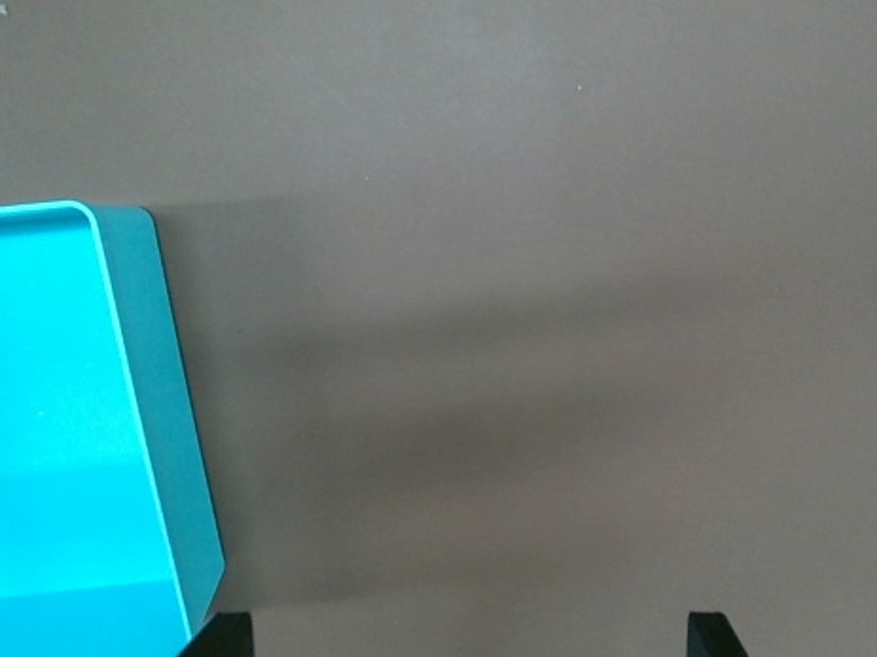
**Question:** In 3D, how far are the fingertips from the tray seen at (163,396)?
(A) 423 millimeters (B) 195 millimeters
**Answer:** A

